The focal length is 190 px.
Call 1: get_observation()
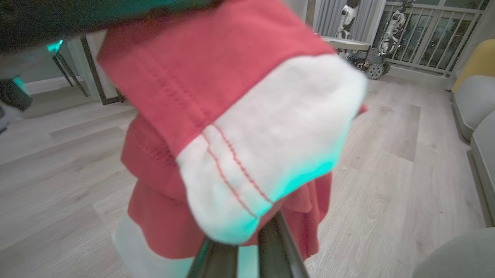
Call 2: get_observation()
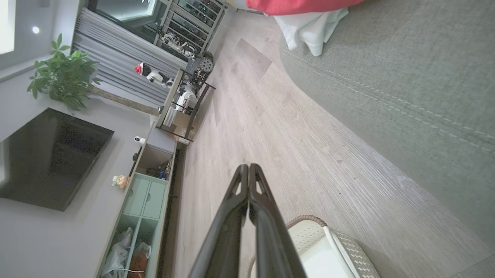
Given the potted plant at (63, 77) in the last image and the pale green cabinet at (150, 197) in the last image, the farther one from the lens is the potted plant.
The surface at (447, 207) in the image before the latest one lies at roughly 801mm from the camera.
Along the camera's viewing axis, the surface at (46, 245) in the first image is 563mm out.
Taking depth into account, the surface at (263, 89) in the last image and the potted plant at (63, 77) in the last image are 3361mm apart.
